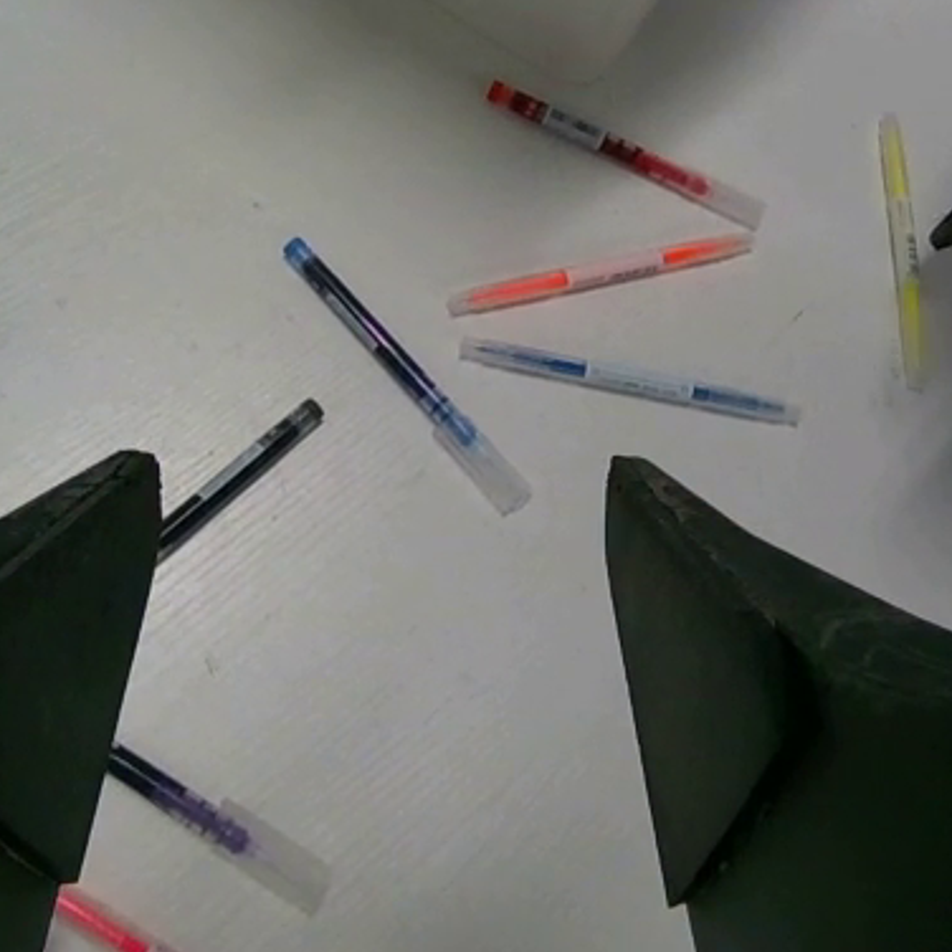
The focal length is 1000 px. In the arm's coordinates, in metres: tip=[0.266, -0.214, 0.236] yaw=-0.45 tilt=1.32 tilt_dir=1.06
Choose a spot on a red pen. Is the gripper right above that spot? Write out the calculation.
Red pen: at (689, 183)
Going straight down, the gripper lands at: (256, 669)
Offset right in the image ≈ 0.186 m
Offset up in the image ≈ 0.226 m
Image right, in the arm's axes = (cos(yaw), sin(yaw)) = (cos(-0.45), sin(-0.45)) = (0.900, -0.435)
Image up, in the arm's axes = (-sin(yaw), cos(yaw)) = (0.435, 0.900)
Move = offset right × image right + offset up × image up = 0.186 × (0.900, -0.435) + 0.226 × (0.435, 0.900) = (0.266, 0.122) m
Target = tip + move = (0.266, -0.214) + (0.266, 0.122) = (0.532, -0.092) m
Distance to move = √(0.266² + 0.122²) = 0.293 m
Lined up (within 0.02 m)? 0.293 ≥ 0.02, so no
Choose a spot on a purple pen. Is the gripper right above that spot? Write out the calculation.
Purple pen: at (289, 872)
Going straight down, the gripper lands at: (256, 669)
Offset right in the image ≈ 0.016 m
Offset up in the image ≈ -0.065 m
Image right, in the arm's axes = (cos(yaw), sin(yaw)) = (cos(-0.45), sin(-0.45)) = (0.900, -0.435)
Image up, in the arm's axes = (-sin(yaw), cos(yaw)) = (0.435, 0.900)
Move = offset right × image right + offset up × image up = 0.016 × (0.900, -0.435) + (-0.065) × (0.435, 0.900) = (-0.014, -0.065) m
Target = tip + move = (0.266, -0.214) + (-0.014, -0.065) = (0.252, -0.279) m
Distance to move = √((-0.014)² + (-0.065)²) = 0.066 m
Lined up (within 0.02 m)? 0.066 ≥ 0.02, so no
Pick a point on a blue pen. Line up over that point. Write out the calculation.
Blue pen: at (459, 436)
Going straight down, the gripper lands at: (256, 669)
Offset right in the image ≈ 0.073 m
Offset up in the image ≈ 0.091 m
Image right, in the arm's axes = (cos(yaw), sin(yaw)) = (cos(-0.45), sin(-0.45)) = (0.900, -0.435)
Image up, in the arm's axes = (-sin(yaw), cos(yaw)) = (0.435, 0.900)
Move = offset right × image right + offset up × image up = 0.073 × (0.900, -0.435) + 0.091 × (0.435, 0.900) = (0.105, 0.050) m
Target = tip + move = (0.266, -0.214) + (0.105, 0.050) = (0.371, -0.164) m
Distance to move = √(0.105² + 0.050²) = 0.116 m
Already lined up (within 0.02 m)? 0.116 ≥ 0.02, so no
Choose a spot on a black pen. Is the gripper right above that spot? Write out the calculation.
Black pen: at (289, 431)
Going straight down, the gripper lands at: (256, 669)
Offset right in the image ≈ 0.006 m
Offset up in the image ≈ 0.088 m
Image right, in the arm's axes = (cos(yaw), sin(yaw)) = (cos(-0.45), sin(-0.45)) = (0.900, -0.435)
Image up, in the arm's axes = (-sin(yaw), cos(yaw)) = (0.435, 0.900)
Move = offset right × image right + offset up × image up = 0.006 × (0.900, -0.435) + 0.088 × (0.435, 0.900) = (0.044, 0.077) m
Target = tip + move = (0.266, -0.214) + (0.044, 0.077) = (0.310, -0.137) m
Distance to move = √(0.044² + 0.077²) = 0.089 m
Lined up (within 0.02 m)? 0.089 ≥ 0.02, so no
